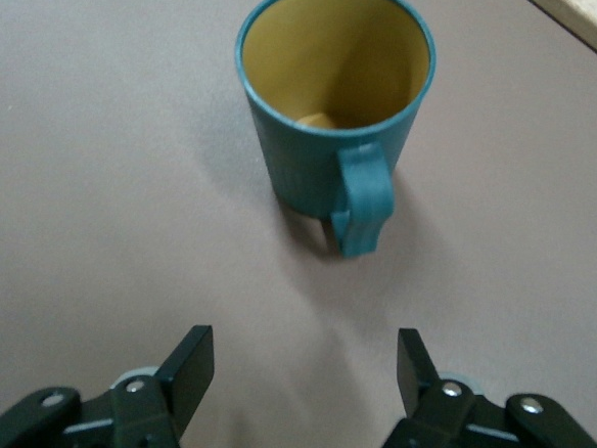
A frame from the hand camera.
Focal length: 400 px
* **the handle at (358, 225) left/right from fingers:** right 2.2 centimetres
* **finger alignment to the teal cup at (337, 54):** right 1.4 centimetres / up 13.9 centimetres
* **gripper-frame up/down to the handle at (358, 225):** up 5.5 centimetres
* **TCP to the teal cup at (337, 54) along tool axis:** 6.1 centimetres
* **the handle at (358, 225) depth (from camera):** 16.3 centimetres
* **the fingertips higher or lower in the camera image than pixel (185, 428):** higher
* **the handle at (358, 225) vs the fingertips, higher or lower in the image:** higher
